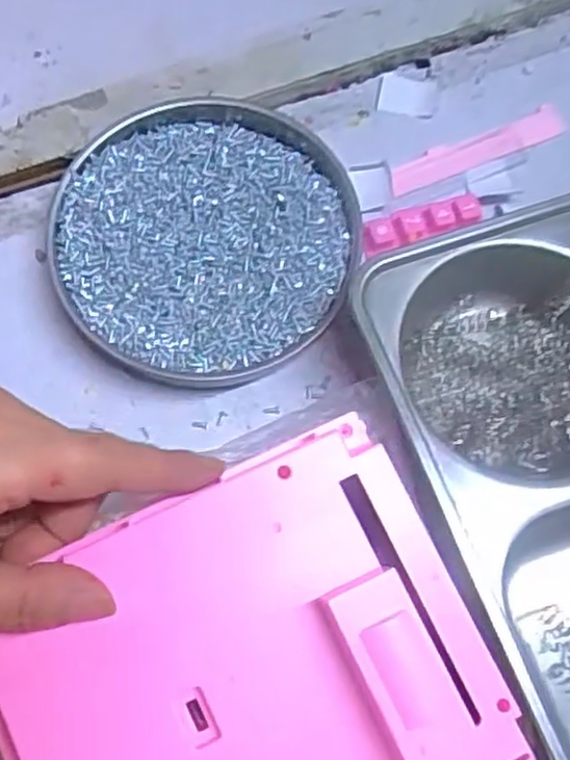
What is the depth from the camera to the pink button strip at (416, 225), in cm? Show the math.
Edges: (363, 240), (481, 205)
Real size parallel to the image plane ≈ 5.8 cm
Size in the image = √((481 - 363)² + (240 - 205)²) = 123 px
Focal length ≈ 720 px
Distance from the camera = focal length × real size / size in the image = 720 × 5.8 / 123 = 34.0 cm
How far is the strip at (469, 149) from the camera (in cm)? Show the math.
Edges: (390, 184), (561, 116)
Real size parallel to the image plane ≈ 8.9 cm
Size in the image = √((561 - 390)² + (184 - 116)²) = 184 px
Distance from the camera = focal length × real size / size in the image = 720 × 8.9 / 184 = 34.8 cm
